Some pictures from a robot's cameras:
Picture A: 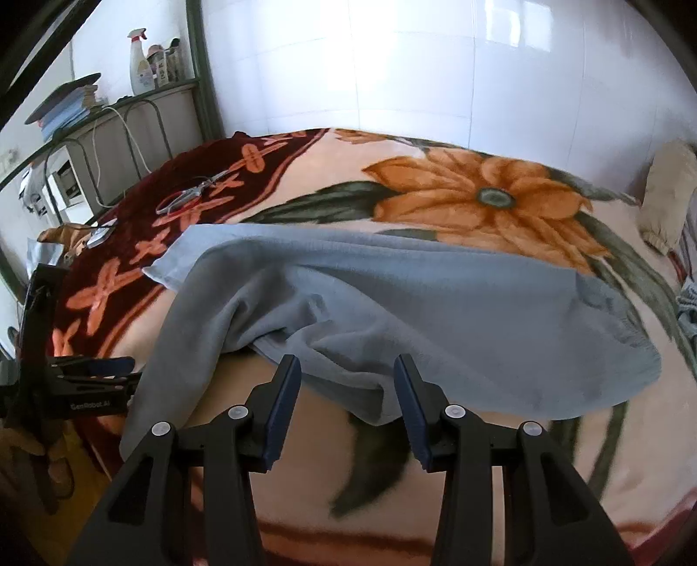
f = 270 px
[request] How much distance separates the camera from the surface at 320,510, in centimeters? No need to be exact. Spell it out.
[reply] thirteen centimetres
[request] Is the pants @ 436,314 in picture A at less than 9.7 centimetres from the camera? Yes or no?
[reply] no
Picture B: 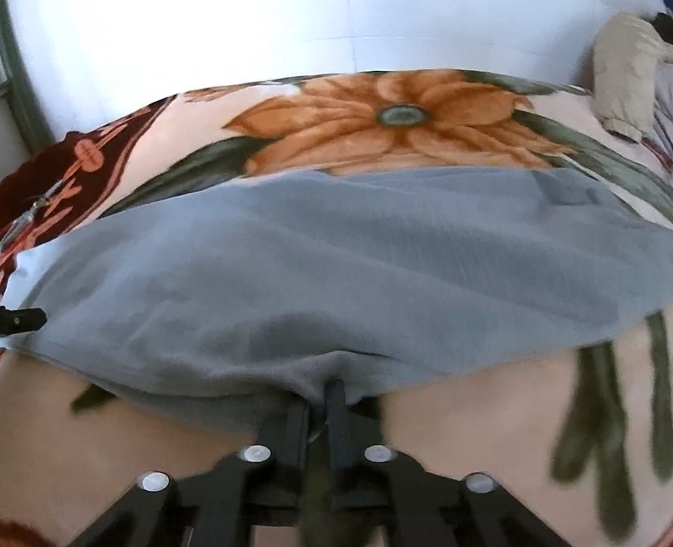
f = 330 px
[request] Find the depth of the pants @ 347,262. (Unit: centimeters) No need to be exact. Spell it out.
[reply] eighteen centimetres
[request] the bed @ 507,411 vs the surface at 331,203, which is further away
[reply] the surface at 331,203
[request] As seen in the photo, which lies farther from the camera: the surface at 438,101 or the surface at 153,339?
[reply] the surface at 438,101
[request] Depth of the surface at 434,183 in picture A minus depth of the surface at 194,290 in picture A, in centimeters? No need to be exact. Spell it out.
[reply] twenty-five centimetres
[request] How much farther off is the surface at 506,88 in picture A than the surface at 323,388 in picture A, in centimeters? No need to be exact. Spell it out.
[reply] twenty-nine centimetres
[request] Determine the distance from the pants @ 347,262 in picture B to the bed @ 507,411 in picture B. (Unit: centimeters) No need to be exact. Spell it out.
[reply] eleven centimetres
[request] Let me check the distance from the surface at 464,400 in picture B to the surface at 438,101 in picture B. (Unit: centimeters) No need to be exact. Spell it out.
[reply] forty-six centimetres
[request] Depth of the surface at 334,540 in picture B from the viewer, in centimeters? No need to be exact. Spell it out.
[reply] ten centimetres
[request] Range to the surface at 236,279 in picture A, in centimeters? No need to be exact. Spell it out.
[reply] twenty-three centimetres
